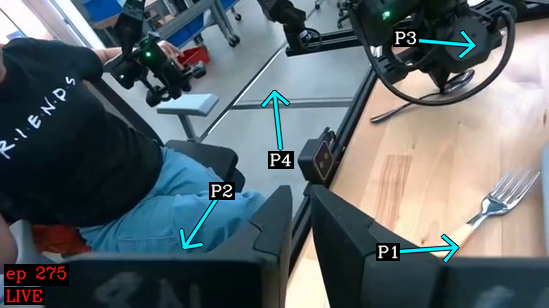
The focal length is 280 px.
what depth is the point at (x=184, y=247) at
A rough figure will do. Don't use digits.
Forty-three centimetres.
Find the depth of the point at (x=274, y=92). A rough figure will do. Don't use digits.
Two hundred twenty-nine centimetres.
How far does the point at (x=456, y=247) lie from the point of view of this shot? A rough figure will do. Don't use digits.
Twenty-seven centimetres.
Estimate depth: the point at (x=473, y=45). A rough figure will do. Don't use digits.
Thirty-two centimetres.
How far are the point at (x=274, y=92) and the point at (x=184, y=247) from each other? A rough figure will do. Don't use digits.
One hundred ninety-seven centimetres.
